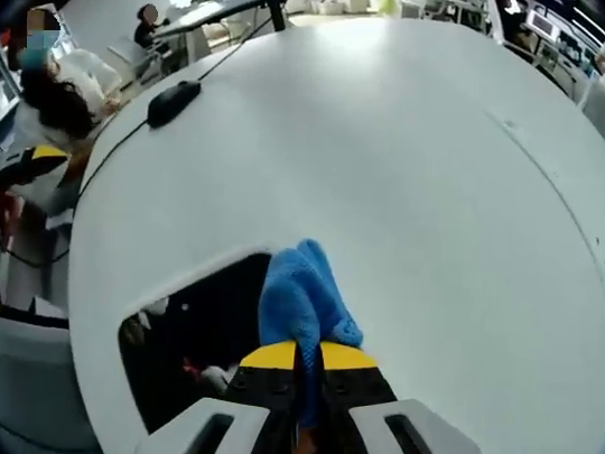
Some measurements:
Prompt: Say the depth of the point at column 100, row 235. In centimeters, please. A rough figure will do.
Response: Its depth is about 20 cm.

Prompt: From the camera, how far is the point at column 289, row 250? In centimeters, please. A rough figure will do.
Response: I'd estimate 14 cm.

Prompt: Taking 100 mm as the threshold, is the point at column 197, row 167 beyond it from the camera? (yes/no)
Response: Yes.

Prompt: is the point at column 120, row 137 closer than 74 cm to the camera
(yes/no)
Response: Yes.

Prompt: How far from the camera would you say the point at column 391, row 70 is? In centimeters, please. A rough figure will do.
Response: Looks like 26 cm.

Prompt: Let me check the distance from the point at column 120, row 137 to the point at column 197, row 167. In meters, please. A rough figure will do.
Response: It's about 0.25 m.

